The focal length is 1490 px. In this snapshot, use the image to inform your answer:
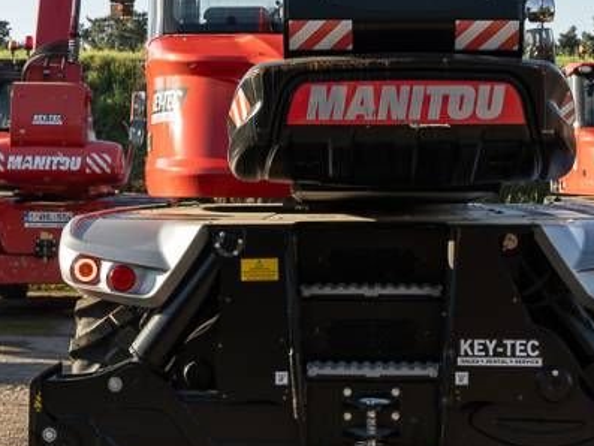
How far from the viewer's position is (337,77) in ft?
17.7

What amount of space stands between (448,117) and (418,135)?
127 mm

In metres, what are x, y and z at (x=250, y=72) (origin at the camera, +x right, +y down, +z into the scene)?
(-0.17, -0.56, 5.54)

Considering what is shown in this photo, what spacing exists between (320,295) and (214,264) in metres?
0.41

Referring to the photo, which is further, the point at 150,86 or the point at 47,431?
the point at 150,86

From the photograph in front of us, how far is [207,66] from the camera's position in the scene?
6.90 m

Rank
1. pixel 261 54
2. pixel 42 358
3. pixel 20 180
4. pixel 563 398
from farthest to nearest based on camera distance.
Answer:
pixel 20 180
pixel 42 358
pixel 261 54
pixel 563 398

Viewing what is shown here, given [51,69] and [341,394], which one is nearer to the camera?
[341,394]

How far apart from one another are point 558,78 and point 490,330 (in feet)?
3.22

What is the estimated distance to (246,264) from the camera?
549 cm

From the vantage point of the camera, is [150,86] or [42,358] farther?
[42,358]

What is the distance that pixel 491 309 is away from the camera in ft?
17.6

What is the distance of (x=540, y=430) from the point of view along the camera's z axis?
17.5ft

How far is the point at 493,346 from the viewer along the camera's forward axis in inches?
211

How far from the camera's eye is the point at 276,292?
5.47 metres

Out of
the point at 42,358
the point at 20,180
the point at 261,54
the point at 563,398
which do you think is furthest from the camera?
the point at 20,180

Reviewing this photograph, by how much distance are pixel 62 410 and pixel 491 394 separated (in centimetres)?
157

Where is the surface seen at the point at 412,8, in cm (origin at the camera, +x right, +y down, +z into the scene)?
(44, -82, 564)

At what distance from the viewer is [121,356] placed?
18.4ft

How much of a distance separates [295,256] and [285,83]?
2.11ft

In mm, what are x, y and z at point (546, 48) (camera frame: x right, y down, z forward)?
(1157, -806, 6801)

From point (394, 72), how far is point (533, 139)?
57 cm

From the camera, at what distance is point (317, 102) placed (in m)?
5.41
